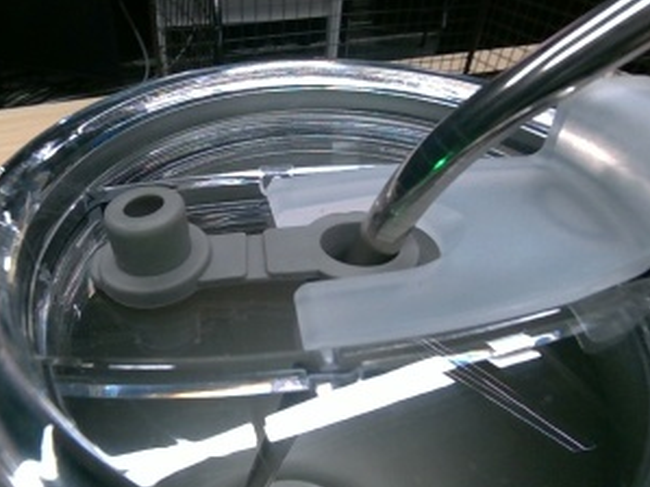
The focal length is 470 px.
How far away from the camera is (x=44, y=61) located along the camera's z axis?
1790 mm

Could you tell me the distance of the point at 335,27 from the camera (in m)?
2.08

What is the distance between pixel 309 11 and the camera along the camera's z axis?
6.655ft

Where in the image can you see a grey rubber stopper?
[146, 242]

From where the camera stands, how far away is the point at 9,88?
1.88 metres

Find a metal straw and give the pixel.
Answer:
[514,101]

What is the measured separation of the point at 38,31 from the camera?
171.0cm
